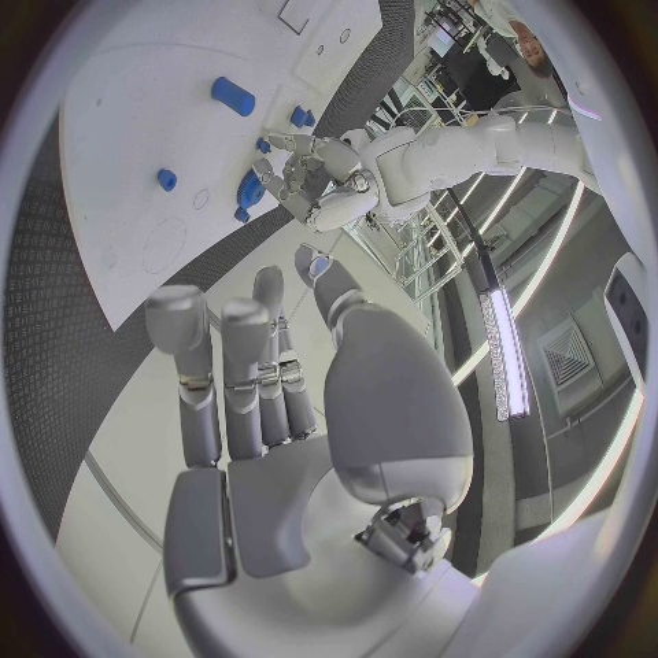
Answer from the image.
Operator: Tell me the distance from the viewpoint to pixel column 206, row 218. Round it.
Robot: Approximately 8in.
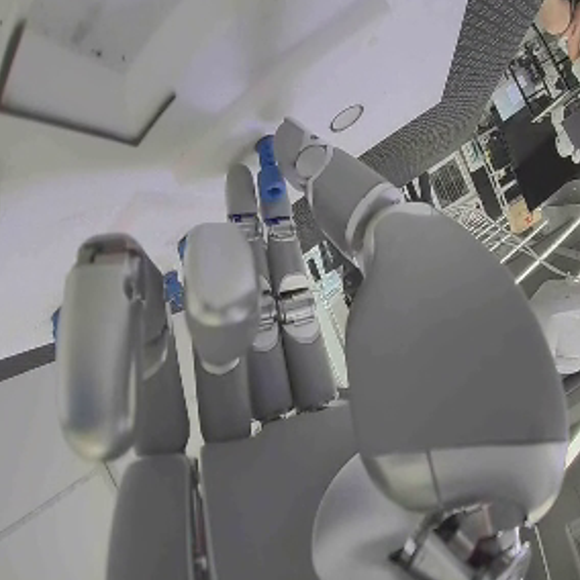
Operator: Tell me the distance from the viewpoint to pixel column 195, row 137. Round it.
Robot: Approximately 4in.
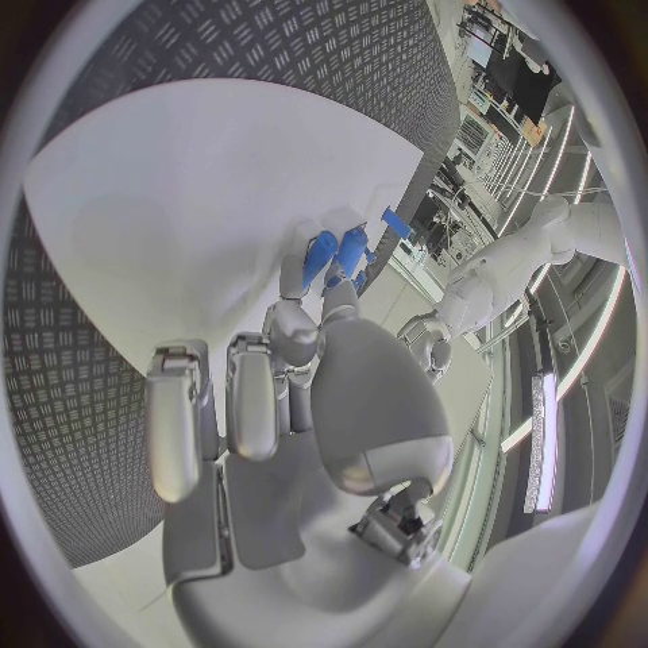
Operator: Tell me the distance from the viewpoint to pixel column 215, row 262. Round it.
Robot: Approximately 3in.
